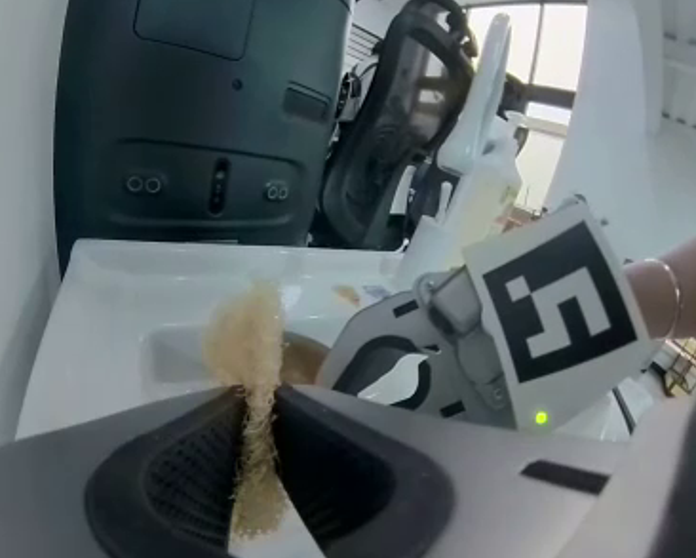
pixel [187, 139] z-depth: 31.8 centimetres
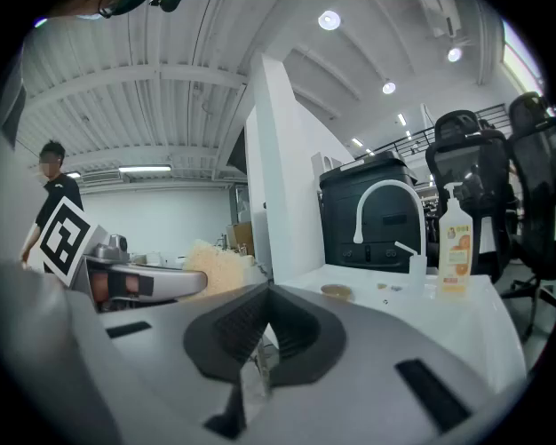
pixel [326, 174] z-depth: 73.3 centimetres
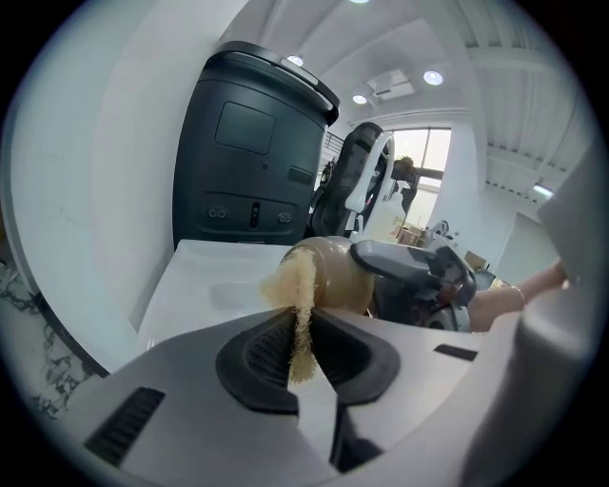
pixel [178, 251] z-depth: 23.7 centimetres
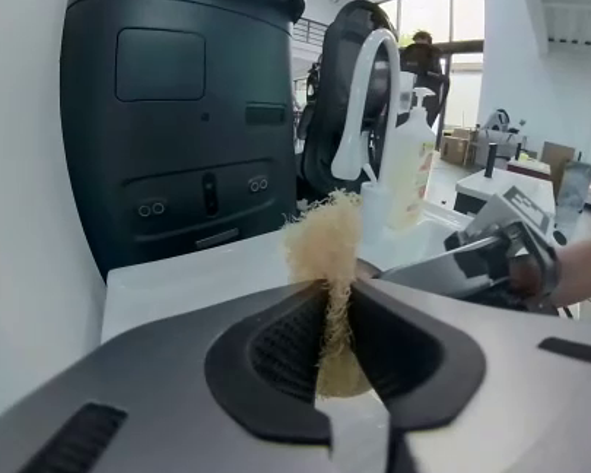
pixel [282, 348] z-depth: 8.5 centimetres
